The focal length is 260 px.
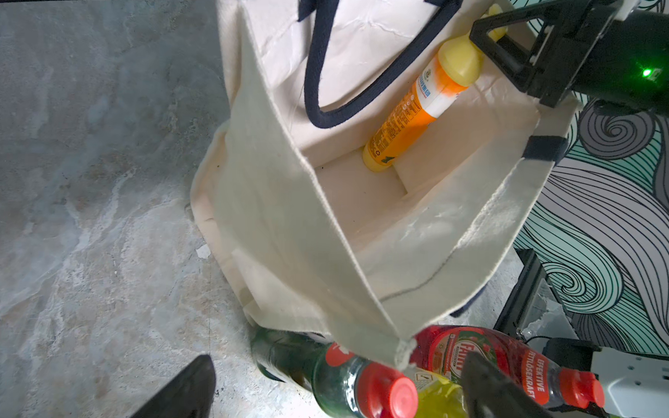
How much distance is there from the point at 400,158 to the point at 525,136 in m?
0.178

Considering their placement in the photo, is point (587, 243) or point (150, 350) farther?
point (587, 243)

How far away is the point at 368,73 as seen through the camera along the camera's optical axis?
0.278 metres

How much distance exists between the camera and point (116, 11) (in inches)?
12.76

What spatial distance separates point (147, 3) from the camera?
34.5cm

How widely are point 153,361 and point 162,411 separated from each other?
0.241 metres

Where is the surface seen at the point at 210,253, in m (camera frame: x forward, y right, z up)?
(0.297, -0.143, -0.048)

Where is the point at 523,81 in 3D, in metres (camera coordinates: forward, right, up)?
(0.244, 0.179, 0.113)

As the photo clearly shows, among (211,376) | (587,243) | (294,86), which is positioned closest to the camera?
(211,376)

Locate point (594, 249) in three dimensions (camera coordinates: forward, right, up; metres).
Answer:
(0.553, 0.572, -0.084)

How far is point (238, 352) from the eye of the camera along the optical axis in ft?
0.924

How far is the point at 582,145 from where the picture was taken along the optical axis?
500mm

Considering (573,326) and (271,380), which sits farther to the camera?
(573,326)

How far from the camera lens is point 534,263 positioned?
628mm

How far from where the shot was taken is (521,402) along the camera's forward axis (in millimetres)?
67

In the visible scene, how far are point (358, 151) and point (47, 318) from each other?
39.5 centimetres

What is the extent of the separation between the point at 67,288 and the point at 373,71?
354 millimetres

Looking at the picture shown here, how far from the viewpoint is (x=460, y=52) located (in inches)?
10.90

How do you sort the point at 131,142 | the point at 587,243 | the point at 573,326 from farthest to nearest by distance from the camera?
the point at 573,326
the point at 587,243
the point at 131,142

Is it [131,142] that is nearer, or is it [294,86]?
[294,86]

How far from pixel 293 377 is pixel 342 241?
0.148 metres

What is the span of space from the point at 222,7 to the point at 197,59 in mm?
321

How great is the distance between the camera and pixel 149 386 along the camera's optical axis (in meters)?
0.241
